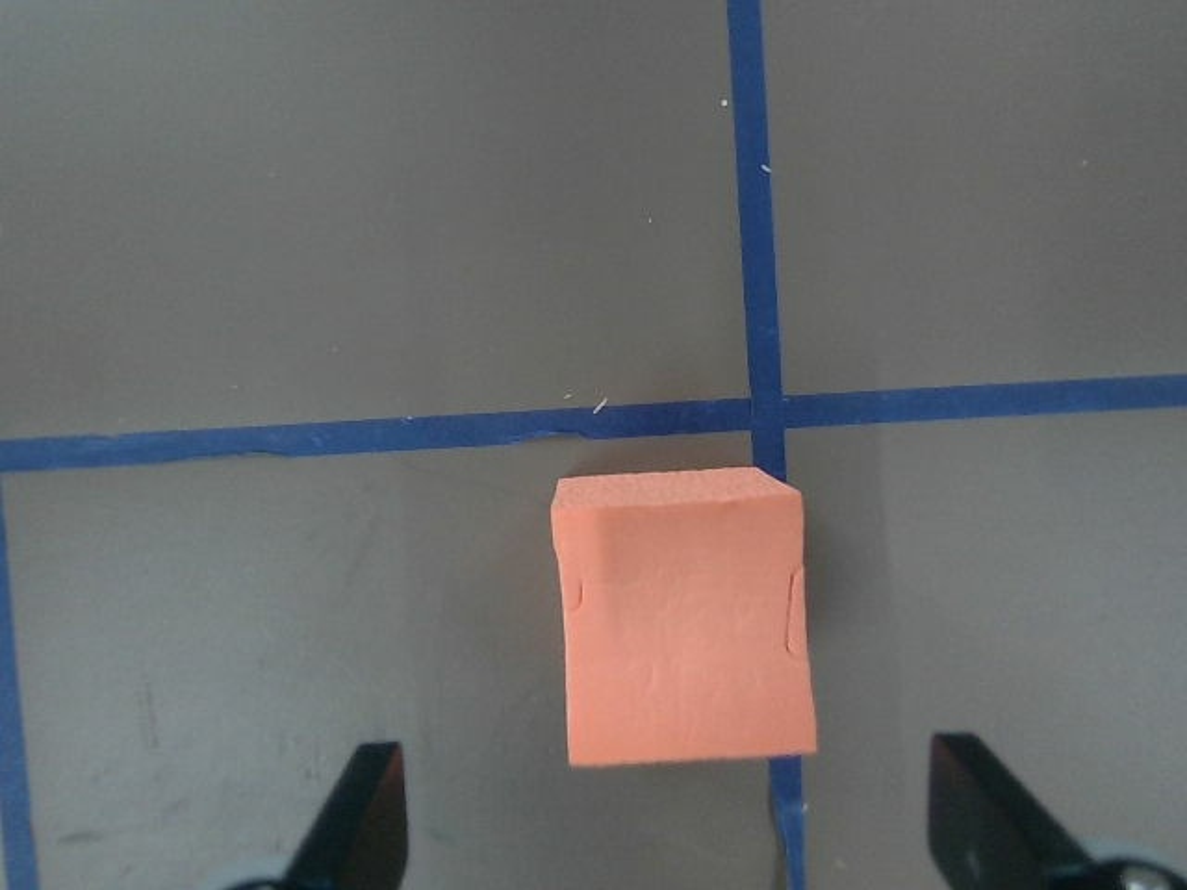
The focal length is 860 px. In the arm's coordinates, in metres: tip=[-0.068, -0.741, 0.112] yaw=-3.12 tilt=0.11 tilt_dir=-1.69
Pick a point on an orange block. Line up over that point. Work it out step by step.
Orange block: at (681, 564)
Where the gripper would land: (646, 690)
Offset right in the image ≈ 0.009 m
Offset up in the image ≈ 0.030 m
Image right, in the arm's axes = (cos(yaw), sin(yaw)) = (cos(-3.12), sin(-3.12)) = (-1.000, -0.022)
Image up, in the arm's axes = (-sin(yaw), cos(yaw)) = (0.022, -1.000)
Move = offset right × image right + offset up × image up = 0.009 × (-1.000, -0.022) + 0.030 × (0.022, -1.000) = (-0.008, -0.030) m
Target = tip + move = (-0.068, -0.741) + (-0.008, -0.030) = (-0.076, -0.771) m
Distance to move = √((-0.008)² + (-0.030)²) = 0.031 m
Lined up before the move (within 0.02 m)? 0.031 ≥ 0.02, so no
